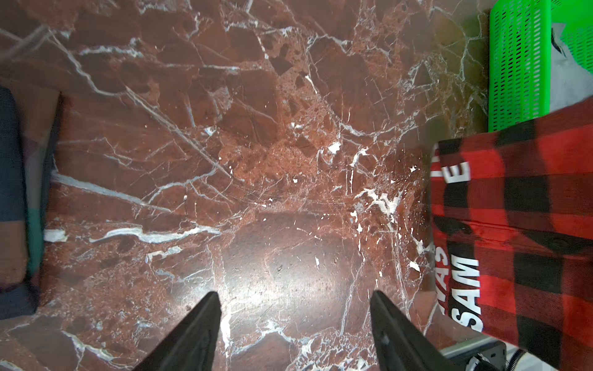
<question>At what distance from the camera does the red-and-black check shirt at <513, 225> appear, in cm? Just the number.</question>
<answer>25.3</answer>
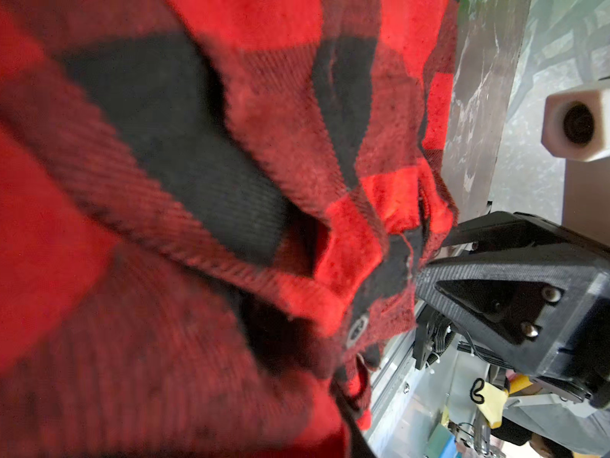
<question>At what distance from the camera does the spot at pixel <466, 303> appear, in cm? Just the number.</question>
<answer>15.6</answer>
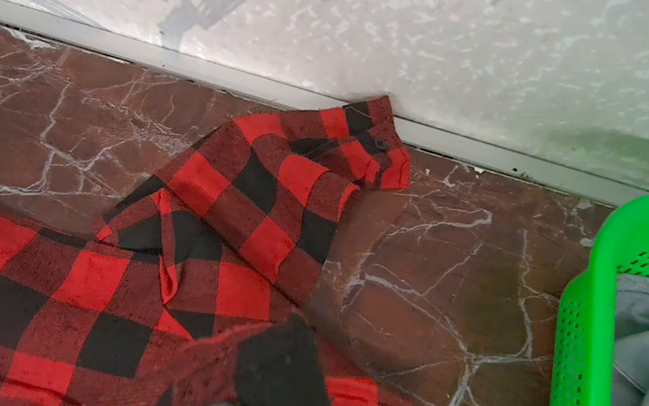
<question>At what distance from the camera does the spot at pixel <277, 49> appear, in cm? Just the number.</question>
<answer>39.1</answer>
